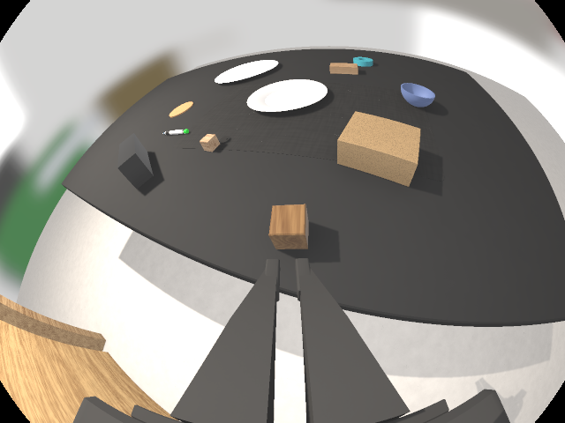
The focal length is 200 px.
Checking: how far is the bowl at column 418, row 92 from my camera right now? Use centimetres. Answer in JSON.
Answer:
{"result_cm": 35.0}
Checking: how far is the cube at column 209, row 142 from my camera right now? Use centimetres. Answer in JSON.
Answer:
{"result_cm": 34.3}
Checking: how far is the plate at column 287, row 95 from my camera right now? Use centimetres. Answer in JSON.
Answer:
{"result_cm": 43.4}
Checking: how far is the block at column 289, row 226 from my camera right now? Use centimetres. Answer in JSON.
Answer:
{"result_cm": 19.7}
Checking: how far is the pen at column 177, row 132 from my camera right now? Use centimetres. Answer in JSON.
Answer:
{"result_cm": 43.6}
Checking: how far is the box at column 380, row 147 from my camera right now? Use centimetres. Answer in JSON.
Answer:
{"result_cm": 22.5}
